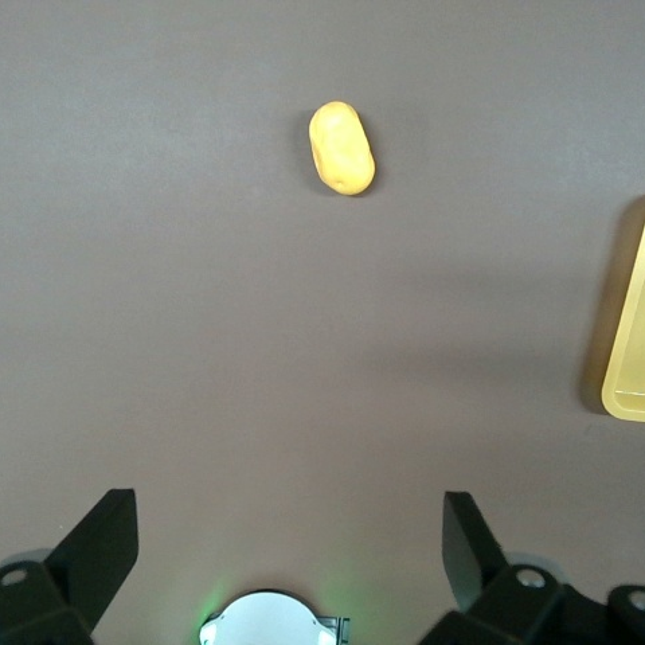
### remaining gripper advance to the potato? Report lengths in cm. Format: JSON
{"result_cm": 36.9}

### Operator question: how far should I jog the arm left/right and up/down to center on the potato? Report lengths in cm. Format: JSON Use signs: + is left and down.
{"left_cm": -2.8, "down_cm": -20.8}

